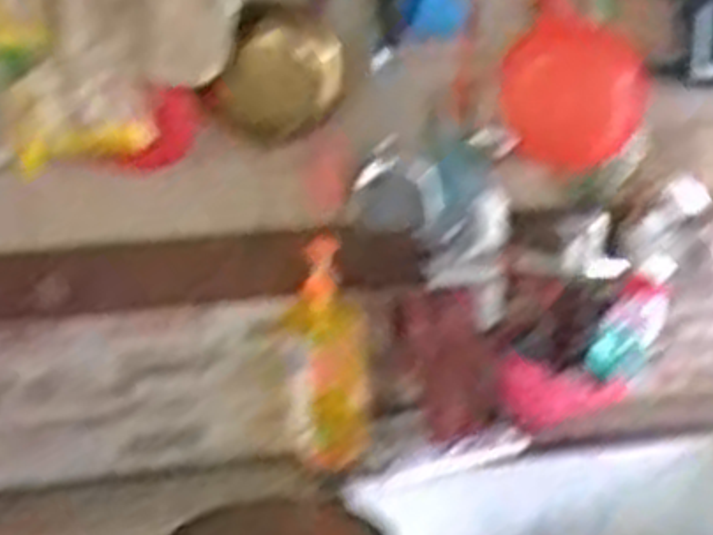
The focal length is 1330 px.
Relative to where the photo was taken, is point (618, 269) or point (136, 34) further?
point (618, 269)

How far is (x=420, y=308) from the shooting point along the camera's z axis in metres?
1.731

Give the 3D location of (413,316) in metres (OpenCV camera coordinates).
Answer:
(0.075, 0.065, 1.734)

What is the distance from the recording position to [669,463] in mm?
1846

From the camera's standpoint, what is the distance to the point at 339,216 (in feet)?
5.510

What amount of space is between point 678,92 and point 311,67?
49.1 cm

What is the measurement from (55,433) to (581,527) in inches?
28.68

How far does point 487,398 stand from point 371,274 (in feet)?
0.826

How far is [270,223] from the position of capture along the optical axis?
1718 mm

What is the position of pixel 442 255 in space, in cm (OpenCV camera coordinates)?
(11.0, -1.5, 170.5)

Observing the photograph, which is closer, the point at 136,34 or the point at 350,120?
the point at 136,34

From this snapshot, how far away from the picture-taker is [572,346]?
69.44 inches

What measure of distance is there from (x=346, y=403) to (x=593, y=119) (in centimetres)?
49.5

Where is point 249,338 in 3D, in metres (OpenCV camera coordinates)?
(-0.139, 0.092, 1.729)

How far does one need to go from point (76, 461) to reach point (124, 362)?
0.205 metres

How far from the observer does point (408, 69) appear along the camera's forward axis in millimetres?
1702

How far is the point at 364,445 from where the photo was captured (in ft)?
5.914

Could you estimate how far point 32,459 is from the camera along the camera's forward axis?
1.783 meters

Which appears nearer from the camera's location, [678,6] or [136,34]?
[136,34]

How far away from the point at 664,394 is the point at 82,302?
34.90 inches

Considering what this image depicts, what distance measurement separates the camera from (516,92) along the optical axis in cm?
175.2
